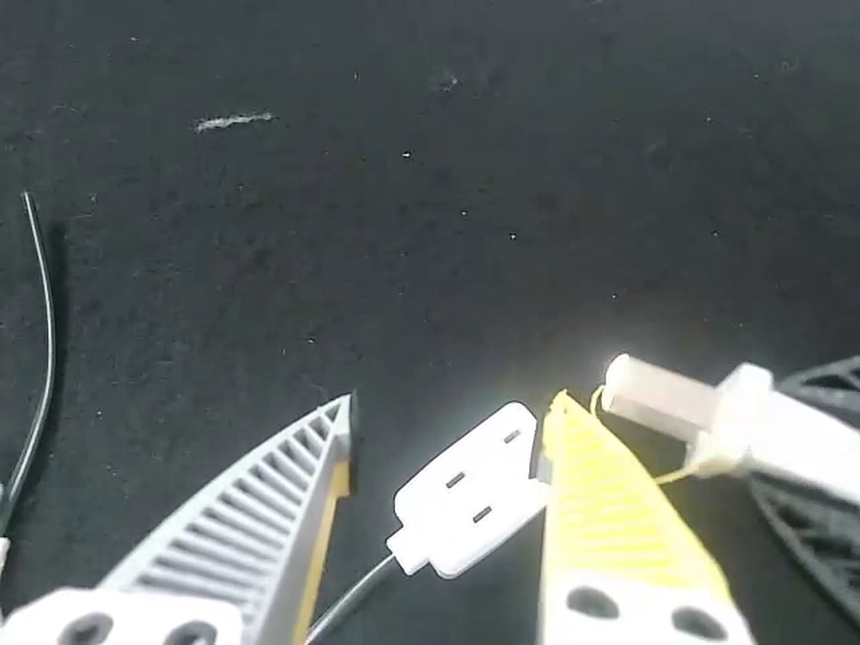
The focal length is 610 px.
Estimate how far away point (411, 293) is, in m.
0.233
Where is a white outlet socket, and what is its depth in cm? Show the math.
Location: (470, 491)
Endpoints: (394, 557), (532, 452)
Span in the image = √((532 - 394)² + (557 - 452)²) = 173 px
Physical span ≈ 4.9 cm
Depth = focal length · physical span / span in the image = 610 · 4.9 / 173 = 17.3 cm
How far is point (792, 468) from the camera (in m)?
0.082
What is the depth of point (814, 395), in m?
0.087
